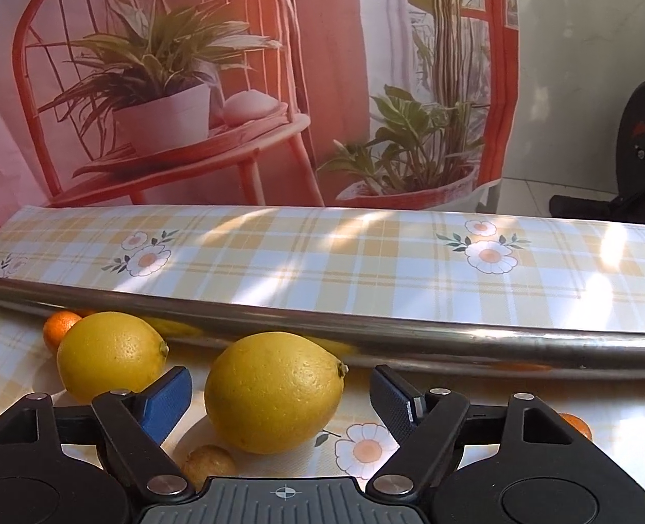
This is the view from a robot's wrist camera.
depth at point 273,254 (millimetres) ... 282
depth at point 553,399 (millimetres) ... 170
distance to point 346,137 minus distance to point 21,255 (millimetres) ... 315
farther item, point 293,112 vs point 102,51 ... point 293,112
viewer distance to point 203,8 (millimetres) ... 413
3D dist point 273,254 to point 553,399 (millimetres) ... 212
